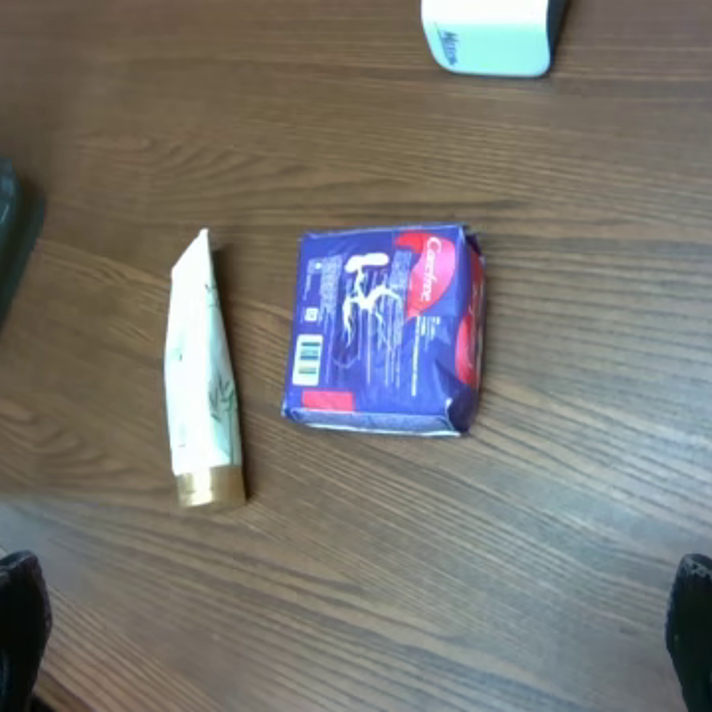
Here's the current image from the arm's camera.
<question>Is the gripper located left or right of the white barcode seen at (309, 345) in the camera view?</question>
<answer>right</answer>
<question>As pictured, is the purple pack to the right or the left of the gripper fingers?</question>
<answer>right</answer>
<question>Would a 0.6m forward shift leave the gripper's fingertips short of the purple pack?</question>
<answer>no</answer>
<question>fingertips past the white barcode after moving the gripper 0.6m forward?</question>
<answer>yes</answer>
